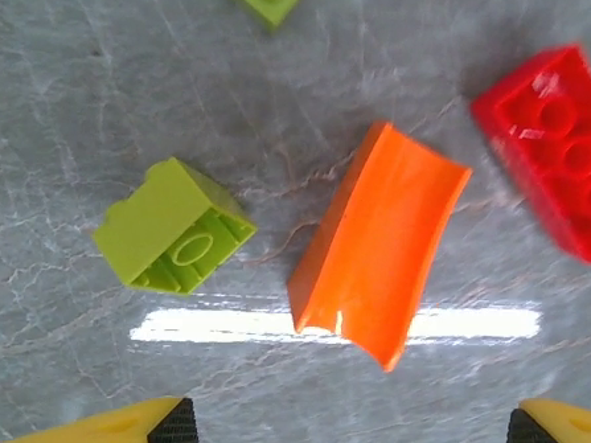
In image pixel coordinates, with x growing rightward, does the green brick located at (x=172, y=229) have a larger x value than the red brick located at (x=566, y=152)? No.
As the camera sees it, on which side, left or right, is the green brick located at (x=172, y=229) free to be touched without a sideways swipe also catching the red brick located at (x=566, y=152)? Left.
